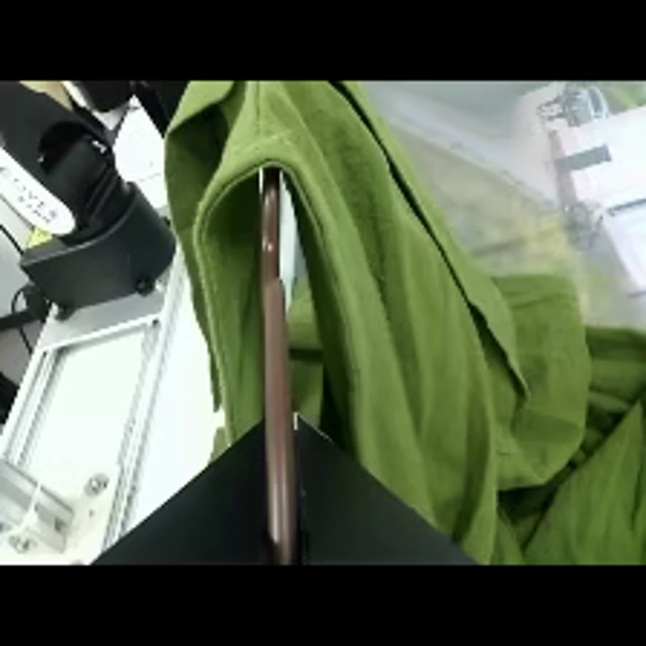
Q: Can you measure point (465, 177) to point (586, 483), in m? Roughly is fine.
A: Close to 0.33 metres.
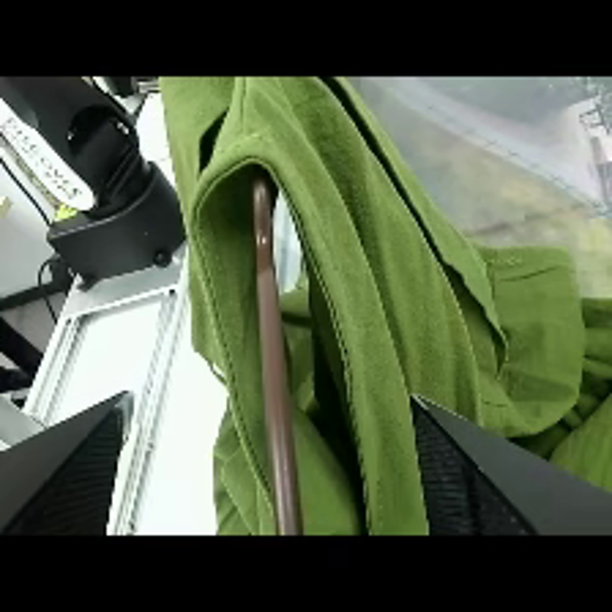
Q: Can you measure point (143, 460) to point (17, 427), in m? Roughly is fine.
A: Close to 0.11 metres.
